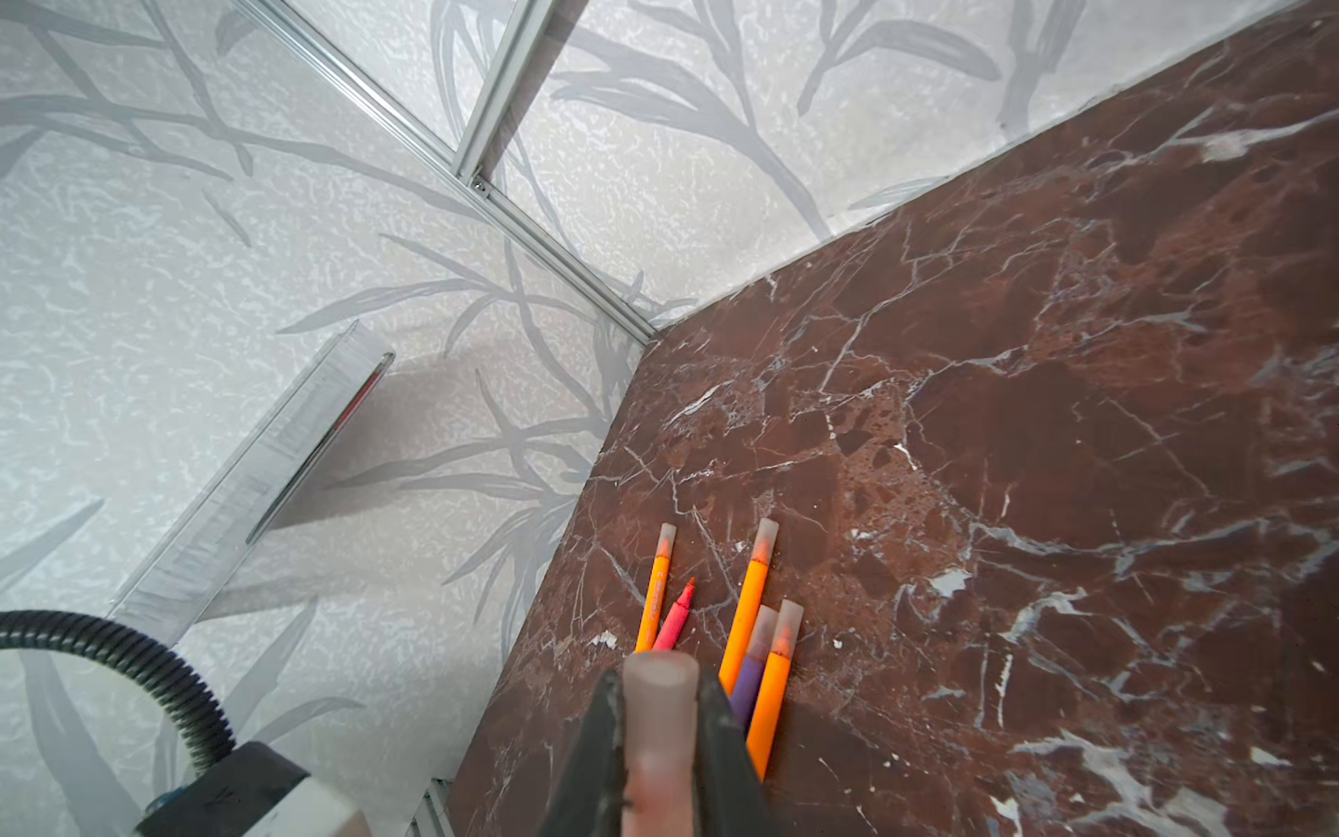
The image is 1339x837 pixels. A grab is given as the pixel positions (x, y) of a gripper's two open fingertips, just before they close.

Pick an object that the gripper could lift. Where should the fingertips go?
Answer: [[729, 699], [794, 587]]

